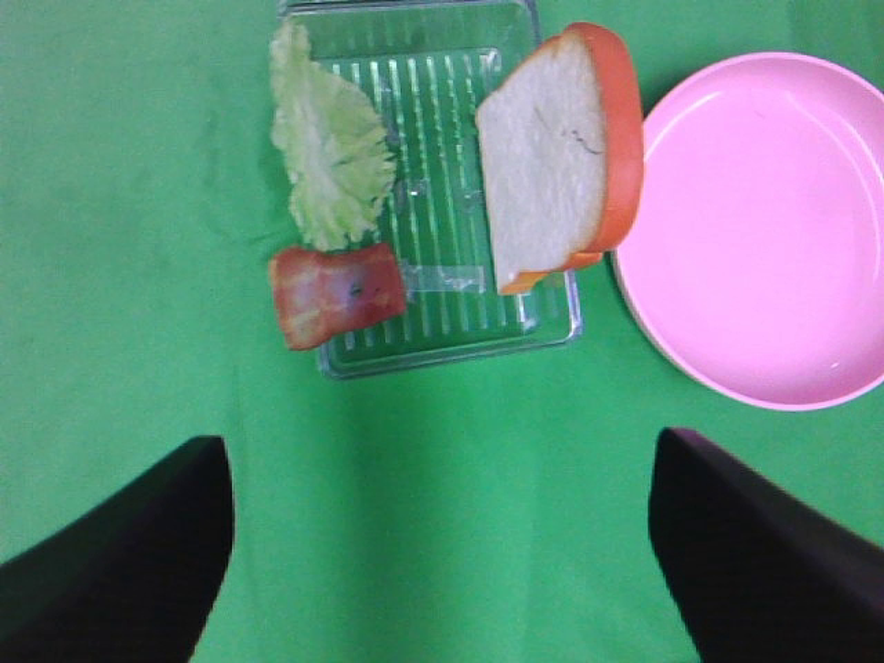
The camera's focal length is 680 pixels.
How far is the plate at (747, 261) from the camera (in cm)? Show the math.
Physical size: about 19.9 cm
Edges: (749, 54), (749, 402)
Apparent size = 402 - 54 = 348 px
Distance from the camera = focal length * physical size / apparent size = 680 * 19.9 / 348 = 38.9 cm
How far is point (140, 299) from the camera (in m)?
0.361
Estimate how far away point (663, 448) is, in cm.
11.5
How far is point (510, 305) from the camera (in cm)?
39.3
